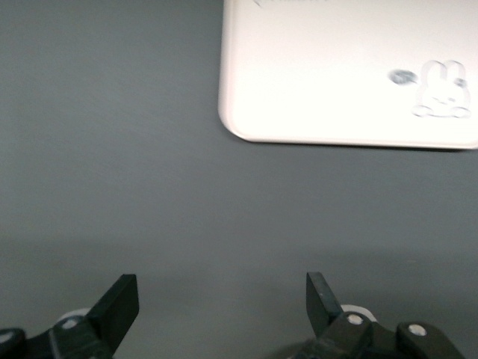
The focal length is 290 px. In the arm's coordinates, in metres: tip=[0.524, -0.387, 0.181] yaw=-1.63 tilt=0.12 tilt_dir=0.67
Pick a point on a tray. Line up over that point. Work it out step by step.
Tray: at (351, 67)
Where the gripper would land: (245, 236)
Gap right in the picture ≈ 0.123 m
Gap up in the picture ≈ 0.191 m
Picture right, in the arm's axes = (cos(yaw), sin(yaw)) = (cos(-1.63), sin(-1.63)) = (-0.059, -0.998)
Picture up, in the arm's axes = (-sin(yaw), cos(yaw)) = (0.998, -0.059)
Move = gap right × picture right + gap up × picture up = 0.123 × (-0.059, -0.998) + 0.191 × (0.998, -0.059) = (0.183, -0.134) m
Goal = tip + move = (0.524, -0.387) + (0.183, -0.134) = (0.707, -0.521) m
Distance to move = √(0.183² + (-0.134)²) = 0.227 m
Lined up to begin with (within 0.02 m)? 0.227 ≥ 0.02, so no
